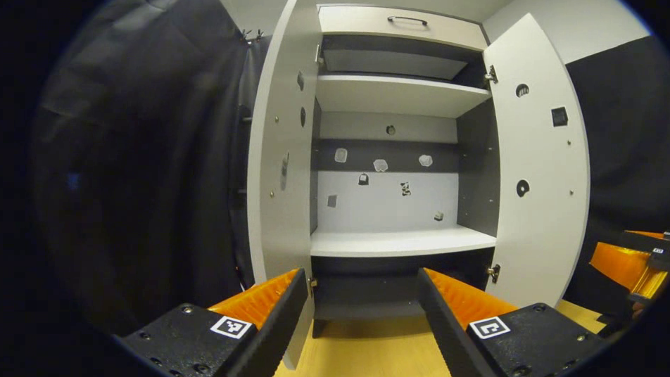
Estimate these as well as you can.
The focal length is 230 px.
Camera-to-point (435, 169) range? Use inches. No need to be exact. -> 28 in
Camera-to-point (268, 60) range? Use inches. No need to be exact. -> 8 in
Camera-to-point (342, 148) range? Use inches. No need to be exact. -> 29 in
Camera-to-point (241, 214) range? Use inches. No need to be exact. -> 35 in
